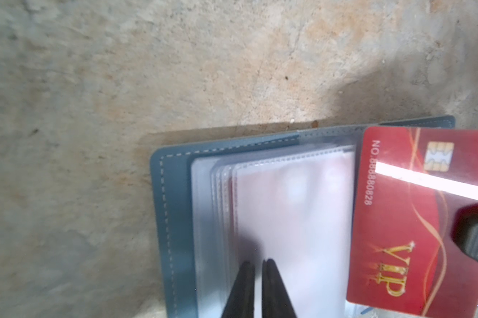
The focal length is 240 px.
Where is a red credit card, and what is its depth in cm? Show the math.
Position in the image: (411, 222)
Endpoints: (426, 317), (448, 129)
Size in pixels = √((448 - 426)² + (317 - 129)²) = 189 px
Actual size ≈ 8.1 cm
Distance from the camera = focal length · actual size / size in pixels = 240 · 8.1 / 189 = 10.3 cm
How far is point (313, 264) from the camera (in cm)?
10.7
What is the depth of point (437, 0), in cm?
12.4
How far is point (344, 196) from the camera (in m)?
0.105
